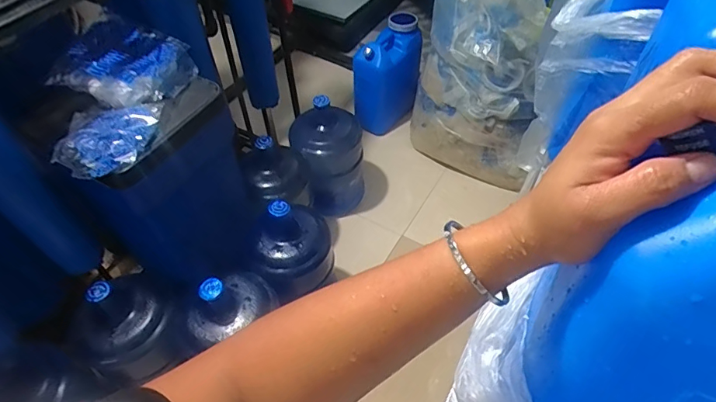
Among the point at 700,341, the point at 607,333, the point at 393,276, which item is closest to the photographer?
the point at 700,341

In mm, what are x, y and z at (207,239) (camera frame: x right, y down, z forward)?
(-431, 110, 1298)

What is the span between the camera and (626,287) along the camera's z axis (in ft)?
0.700

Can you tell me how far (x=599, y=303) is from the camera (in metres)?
0.231

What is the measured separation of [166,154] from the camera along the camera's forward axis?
0.948 meters

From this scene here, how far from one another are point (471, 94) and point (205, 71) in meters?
0.942

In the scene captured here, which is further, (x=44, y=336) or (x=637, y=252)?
(x=44, y=336)

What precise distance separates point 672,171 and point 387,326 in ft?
0.555

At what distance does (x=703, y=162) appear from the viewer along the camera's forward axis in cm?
20.0

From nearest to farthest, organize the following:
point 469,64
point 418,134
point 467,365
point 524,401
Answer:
point 524,401
point 467,365
point 469,64
point 418,134

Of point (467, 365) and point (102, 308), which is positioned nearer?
point (467, 365)

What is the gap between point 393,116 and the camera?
2.058 meters

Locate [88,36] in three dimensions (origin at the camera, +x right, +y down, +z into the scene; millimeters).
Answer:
(-593, -361, 994)

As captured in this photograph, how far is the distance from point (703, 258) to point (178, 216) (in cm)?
114.3

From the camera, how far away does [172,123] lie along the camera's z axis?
0.971 meters

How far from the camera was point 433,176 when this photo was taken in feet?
7.379

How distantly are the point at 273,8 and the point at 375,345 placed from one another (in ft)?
4.333

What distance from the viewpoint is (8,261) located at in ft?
3.554

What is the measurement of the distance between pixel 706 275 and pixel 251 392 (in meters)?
0.247

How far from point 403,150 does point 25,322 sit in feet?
5.171

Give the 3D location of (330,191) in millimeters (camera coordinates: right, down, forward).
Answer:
(-103, -36, 1683)

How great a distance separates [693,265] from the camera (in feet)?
0.632

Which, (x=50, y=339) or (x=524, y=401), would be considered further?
(x=50, y=339)
